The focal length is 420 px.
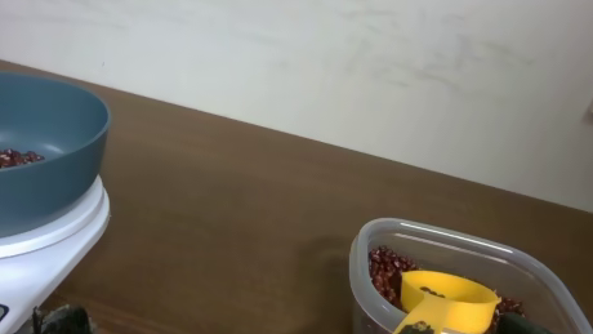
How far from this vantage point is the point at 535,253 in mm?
488

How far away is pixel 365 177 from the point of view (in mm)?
563

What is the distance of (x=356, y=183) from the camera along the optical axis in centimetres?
54.2

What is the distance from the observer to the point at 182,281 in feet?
1.082

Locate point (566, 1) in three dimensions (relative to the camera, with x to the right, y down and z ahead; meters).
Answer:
(0.328, -0.200, 0.509)

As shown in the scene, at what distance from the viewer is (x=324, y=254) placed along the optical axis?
0.401 meters

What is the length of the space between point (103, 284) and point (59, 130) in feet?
0.478

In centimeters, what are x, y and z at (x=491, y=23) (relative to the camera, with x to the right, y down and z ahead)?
(24.7, -18.1, 53.2)

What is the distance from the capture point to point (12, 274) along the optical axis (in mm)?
272

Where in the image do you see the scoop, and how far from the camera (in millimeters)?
(441, 307), 255 millimeters

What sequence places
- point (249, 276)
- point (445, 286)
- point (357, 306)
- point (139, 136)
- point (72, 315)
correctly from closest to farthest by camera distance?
1. point (72, 315)
2. point (357, 306)
3. point (445, 286)
4. point (249, 276)
5. point (139, 136)

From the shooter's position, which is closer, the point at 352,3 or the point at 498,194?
the point at 352,3

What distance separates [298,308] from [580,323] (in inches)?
7.74

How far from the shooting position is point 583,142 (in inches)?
22.89

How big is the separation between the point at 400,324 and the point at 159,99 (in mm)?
524

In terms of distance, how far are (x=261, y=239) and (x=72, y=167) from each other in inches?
7.23

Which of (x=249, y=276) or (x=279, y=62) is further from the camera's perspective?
(x=279, y=62)

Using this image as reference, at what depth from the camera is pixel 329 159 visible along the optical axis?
587mm
